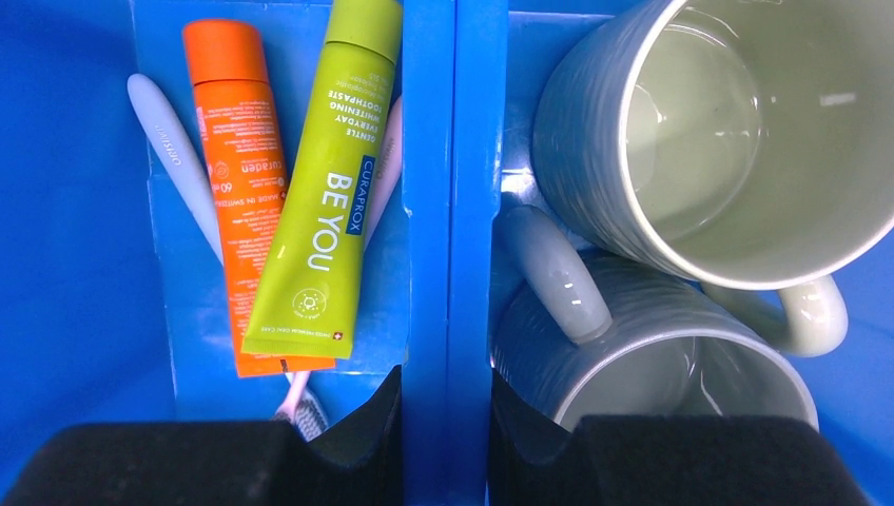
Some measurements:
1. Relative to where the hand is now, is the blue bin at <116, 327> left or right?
My answer: left.
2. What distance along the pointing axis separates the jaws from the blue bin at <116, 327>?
1.6 inches along the approach axis.
